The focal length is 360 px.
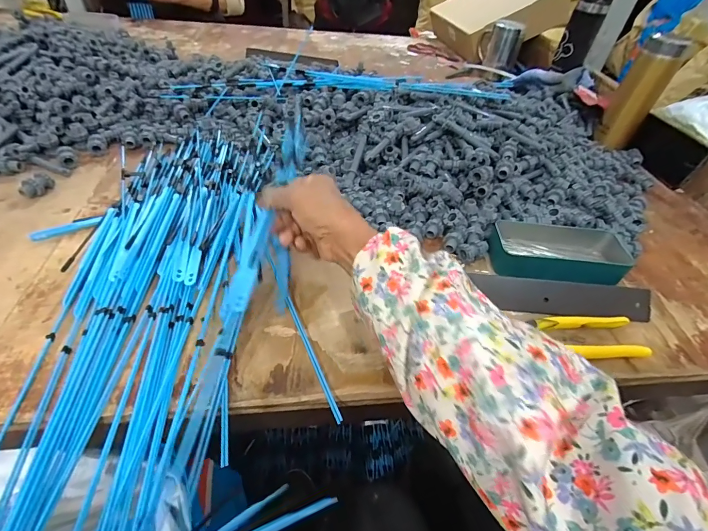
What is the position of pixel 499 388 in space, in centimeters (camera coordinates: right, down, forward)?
(8.8, 7.4, 21.8)

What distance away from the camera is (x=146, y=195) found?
45.8 cm

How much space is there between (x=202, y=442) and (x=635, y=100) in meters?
0.81

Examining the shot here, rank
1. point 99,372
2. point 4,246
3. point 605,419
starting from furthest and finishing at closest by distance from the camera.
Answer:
point 4,246 → point 99,372 → point 605,419

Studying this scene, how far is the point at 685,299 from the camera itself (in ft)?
1.42

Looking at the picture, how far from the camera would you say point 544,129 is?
1.952 ft

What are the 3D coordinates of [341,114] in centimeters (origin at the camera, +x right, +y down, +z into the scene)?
(-2.0, -24.1, 57.7)

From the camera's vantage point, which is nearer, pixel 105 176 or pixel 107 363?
pixel 107 363

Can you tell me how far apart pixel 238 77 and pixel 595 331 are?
0.68 meters

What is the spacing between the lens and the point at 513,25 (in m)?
0.88

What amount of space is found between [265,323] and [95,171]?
0.39 m

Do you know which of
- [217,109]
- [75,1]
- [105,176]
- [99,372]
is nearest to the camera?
[99,372]

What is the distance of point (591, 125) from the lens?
2.303 ft

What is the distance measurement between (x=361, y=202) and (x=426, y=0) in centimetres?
221.0

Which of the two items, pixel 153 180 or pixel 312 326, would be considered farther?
pixel 153 180

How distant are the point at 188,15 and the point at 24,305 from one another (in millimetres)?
1259

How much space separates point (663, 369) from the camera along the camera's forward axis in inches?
14.18

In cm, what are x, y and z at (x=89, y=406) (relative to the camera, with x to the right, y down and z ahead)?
(-20.9, 11.1, 28.4)

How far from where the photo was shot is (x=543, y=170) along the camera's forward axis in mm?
537

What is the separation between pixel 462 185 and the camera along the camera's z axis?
0.51 meters

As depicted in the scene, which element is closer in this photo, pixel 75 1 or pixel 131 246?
pixel 131 246

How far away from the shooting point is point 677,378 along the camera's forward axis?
358 mm

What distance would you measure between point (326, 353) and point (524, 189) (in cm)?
36.5
